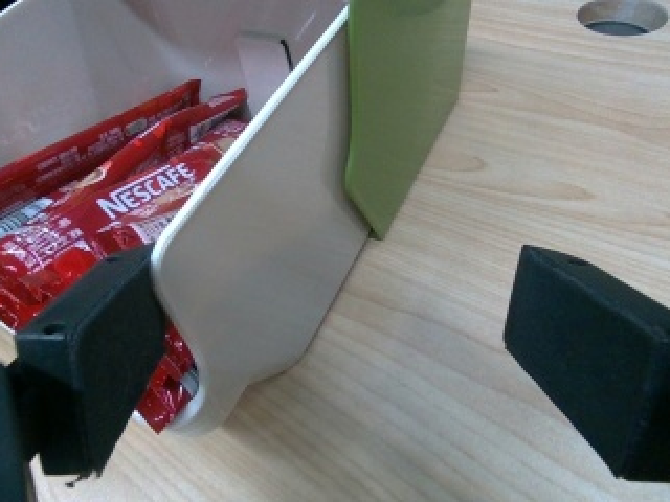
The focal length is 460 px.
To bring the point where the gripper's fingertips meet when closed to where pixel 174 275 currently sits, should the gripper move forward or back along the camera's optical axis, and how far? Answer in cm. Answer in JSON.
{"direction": "back", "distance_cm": 3.0}

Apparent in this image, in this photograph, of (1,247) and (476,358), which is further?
(476,358)

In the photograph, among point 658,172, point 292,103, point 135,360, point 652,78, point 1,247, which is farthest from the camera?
point 652,78

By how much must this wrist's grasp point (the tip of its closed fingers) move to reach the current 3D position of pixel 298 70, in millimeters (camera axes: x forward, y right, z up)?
(1, -7, 52)

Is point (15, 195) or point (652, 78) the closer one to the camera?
point (15, 195)

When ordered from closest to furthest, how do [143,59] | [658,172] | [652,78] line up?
[143,59] → [658,172] → [652,78]

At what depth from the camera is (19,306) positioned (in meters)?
0.142

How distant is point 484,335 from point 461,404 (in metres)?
0.031

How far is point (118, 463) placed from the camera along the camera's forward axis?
6.66 inches

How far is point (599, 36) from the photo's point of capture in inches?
12.03

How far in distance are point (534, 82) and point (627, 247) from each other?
0.411 ft

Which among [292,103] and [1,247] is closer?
[292,103]

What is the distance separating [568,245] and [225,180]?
17.7 centimetres

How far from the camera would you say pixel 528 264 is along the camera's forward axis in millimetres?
95

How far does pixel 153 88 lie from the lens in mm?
221

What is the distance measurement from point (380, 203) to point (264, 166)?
10.7cm

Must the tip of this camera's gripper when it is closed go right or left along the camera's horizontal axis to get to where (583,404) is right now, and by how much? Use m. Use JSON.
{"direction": "right", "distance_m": 0.044}

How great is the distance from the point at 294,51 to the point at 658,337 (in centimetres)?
17.4

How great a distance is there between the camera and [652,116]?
257mm

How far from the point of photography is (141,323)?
0.257ft

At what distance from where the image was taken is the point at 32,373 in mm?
60

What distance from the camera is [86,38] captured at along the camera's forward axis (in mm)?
187

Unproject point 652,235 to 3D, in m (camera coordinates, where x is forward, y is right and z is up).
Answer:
(0.211, 0.137, 0.007)

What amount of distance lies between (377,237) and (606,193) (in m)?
0.110

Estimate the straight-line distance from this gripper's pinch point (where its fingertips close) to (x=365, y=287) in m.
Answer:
0.097

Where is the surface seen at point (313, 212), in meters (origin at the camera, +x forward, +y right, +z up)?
(0.143, -0.007, 0.012)

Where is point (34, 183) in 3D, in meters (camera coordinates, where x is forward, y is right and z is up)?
(0.167, -0.118, 0.027)
